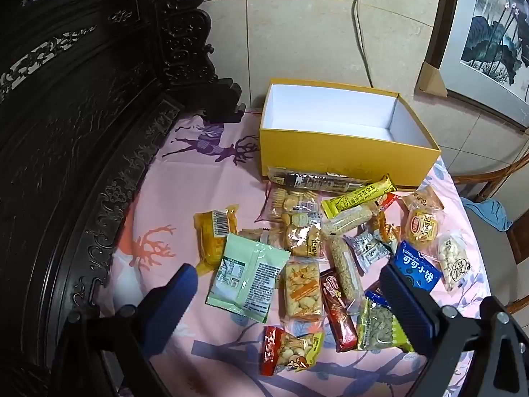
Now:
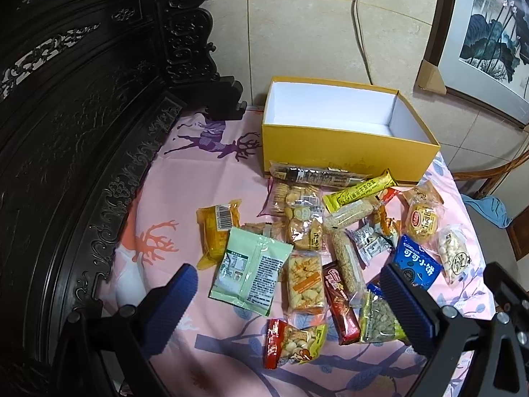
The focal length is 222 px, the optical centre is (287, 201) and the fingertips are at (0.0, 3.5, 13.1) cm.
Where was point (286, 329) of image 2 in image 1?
[283, 336]
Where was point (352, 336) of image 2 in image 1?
[350, 344]
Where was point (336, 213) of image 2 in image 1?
[334, 219]
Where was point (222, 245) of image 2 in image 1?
[219, 251]
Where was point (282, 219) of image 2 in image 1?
[279, 225]
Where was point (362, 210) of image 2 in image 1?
[360, 216]
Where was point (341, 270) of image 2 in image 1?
[339, 278]
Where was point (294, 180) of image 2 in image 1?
[292, 185]
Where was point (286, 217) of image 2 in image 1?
[283, 223]
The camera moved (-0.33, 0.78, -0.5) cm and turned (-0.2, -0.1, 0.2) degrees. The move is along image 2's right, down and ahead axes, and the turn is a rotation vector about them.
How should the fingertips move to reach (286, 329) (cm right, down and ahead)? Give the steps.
Match in image 1: (283, 336)
Lens distortion: too large to triangulate
Depth by eye ≈ 25.5 cm
Right of the camera ≈ -0.1 cm
Down from the camera ≈ 16.5 cm
Offset = (right, down, depth) - fingertips = (-0.1, 16.5, 25.5) - (0.0, 3.5, 13.1) = (-0.1, 13.0, 12.4) cm
Would the fingertips close on that exact spot? no
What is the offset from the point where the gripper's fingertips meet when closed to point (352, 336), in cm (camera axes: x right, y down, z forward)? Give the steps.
Match in image 1: (350, 344)
Lens distortion: too large to triangulate
Depth by eye ≈ 24.9 cm
Right of the camera ≈ 8.8 cm
Down from the camera ≈ 18.1 cm
Offset = (right, down, depth) - fingertips = (8.8, 18.1, 24.9) - (0.0, 3.5, 13.1) = (8.8, 14.6, 11.8) cm
Would the fingertips close on that exact spot? no
